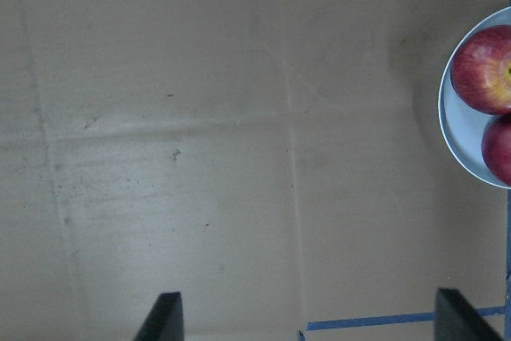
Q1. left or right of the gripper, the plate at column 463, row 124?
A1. Right.

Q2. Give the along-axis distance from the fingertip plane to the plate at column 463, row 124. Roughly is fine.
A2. About 27 centimeters along the axis.

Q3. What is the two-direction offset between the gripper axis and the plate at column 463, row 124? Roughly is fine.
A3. Go 18 centimeters to the right and 6 centimeters up.

